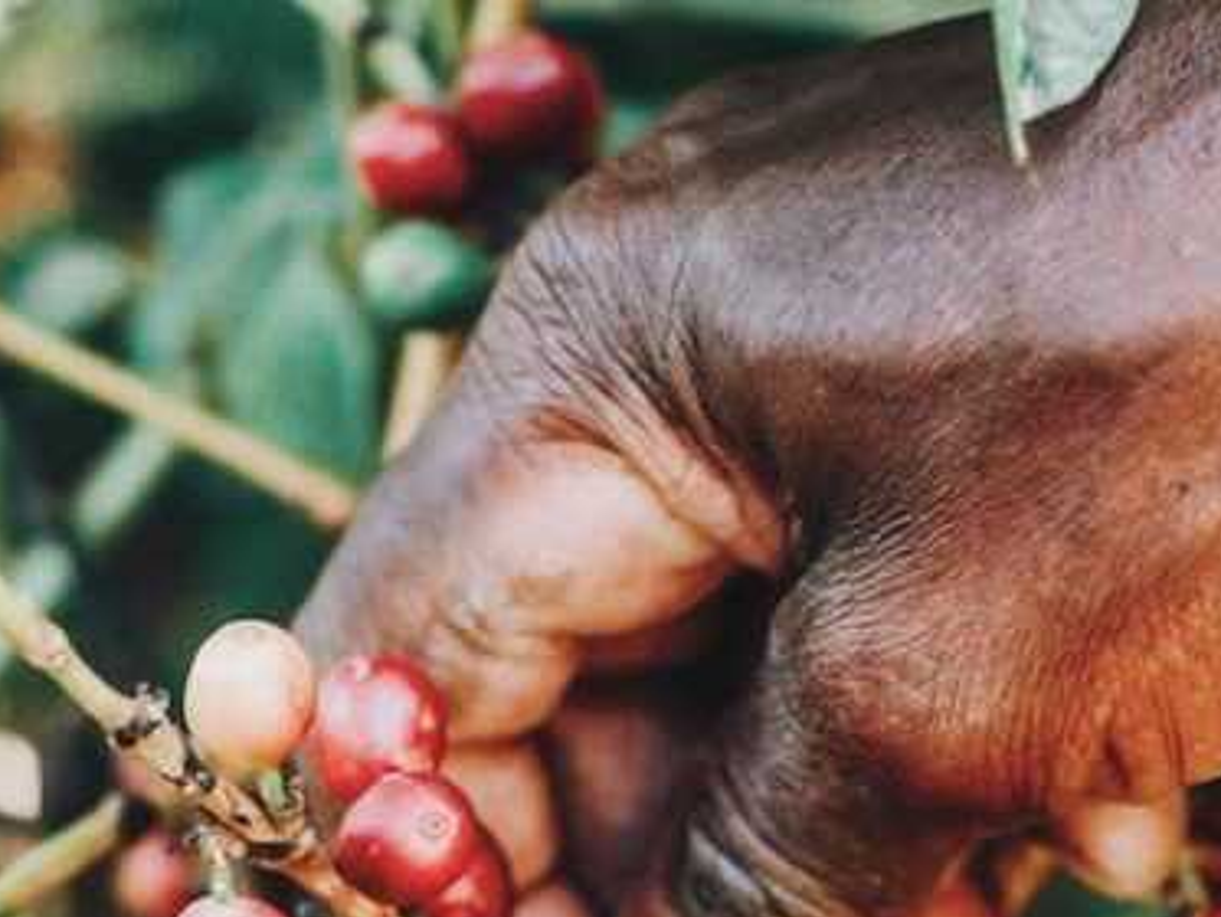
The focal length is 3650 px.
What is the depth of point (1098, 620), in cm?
34.6
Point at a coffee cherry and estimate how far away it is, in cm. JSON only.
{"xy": [250, 695], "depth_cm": 32.7}
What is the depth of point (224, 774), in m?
0.328
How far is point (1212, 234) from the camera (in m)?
0.332
